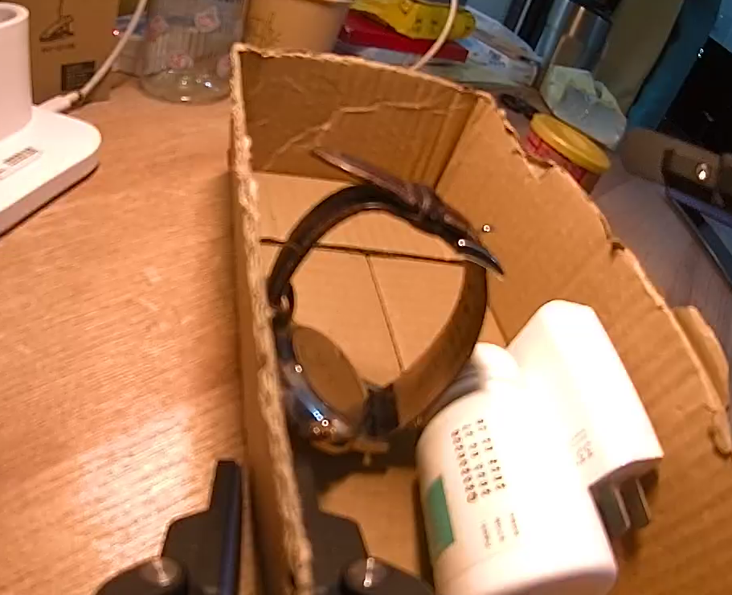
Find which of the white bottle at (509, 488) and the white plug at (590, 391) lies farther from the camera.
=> The white plug.
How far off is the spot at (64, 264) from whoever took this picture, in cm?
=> 15.5 centimetres.
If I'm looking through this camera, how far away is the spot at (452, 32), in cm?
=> 48.3 centimetres.
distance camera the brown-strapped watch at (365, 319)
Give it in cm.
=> 18.6 centimetres.
